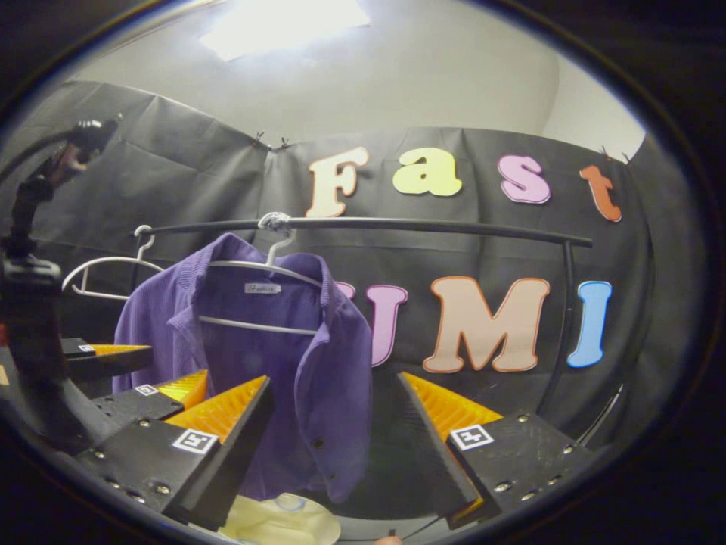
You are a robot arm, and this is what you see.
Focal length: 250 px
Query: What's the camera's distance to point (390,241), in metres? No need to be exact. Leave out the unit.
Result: 0.74
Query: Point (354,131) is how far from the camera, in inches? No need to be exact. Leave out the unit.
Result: 42
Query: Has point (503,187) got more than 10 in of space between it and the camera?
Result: yes
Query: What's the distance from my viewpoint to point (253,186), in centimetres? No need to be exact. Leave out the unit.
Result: 92
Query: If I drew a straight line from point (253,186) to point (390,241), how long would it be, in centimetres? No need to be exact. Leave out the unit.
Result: 66
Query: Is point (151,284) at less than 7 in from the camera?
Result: no
